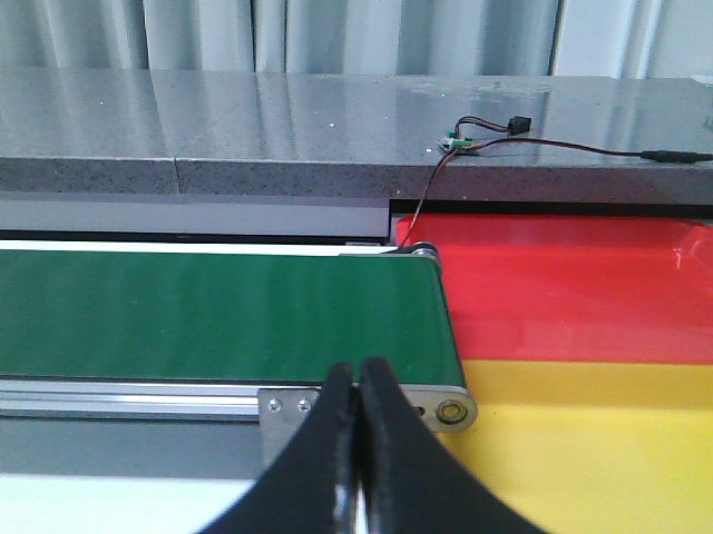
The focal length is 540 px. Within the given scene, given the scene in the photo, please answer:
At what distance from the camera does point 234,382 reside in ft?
0.97

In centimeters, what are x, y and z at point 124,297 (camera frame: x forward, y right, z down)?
(36.9, -15.9, 2.9)

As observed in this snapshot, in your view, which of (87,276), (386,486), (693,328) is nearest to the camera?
(386,486)

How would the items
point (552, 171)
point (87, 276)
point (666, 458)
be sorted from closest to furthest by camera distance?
1. point (666, 458)
2. point (87, 276)
3. point (552, 171)

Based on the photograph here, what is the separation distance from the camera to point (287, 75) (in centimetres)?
105.3

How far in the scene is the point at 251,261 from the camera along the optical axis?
41.7cm

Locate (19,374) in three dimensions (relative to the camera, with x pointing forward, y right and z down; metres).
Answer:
(0.299, -0.185, 0.065)

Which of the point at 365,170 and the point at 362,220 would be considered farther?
the point at 362,220

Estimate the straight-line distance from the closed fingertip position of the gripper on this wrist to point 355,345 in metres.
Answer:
0.21

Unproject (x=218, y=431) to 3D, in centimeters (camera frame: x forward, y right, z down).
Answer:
(30.8, -7.9, 9.9)

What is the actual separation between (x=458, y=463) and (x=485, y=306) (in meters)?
0.42

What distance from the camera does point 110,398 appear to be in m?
0.30

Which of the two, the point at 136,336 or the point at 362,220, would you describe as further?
the point at 362,220

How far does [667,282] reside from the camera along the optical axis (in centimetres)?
53.4

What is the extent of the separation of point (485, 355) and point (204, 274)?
20.9 centimetres

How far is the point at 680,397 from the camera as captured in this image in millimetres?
366

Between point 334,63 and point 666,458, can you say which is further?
point 334,63

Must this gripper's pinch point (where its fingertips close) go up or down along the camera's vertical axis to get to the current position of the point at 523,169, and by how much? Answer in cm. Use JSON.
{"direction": "up", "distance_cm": 11.8}

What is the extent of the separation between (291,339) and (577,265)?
1.164ft

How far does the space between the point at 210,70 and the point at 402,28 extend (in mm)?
390

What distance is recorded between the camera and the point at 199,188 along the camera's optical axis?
0.58 meters

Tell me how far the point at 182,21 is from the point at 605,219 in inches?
34.99

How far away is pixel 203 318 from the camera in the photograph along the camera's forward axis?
348 millimetres

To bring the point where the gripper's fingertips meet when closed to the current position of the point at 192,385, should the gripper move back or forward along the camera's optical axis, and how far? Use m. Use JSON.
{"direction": "forward", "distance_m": 0.177}

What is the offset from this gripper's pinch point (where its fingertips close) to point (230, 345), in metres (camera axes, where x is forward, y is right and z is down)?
(0.206, -0.078, 0.022)

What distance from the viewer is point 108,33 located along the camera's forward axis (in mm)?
1076

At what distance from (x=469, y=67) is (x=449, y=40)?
0.07m
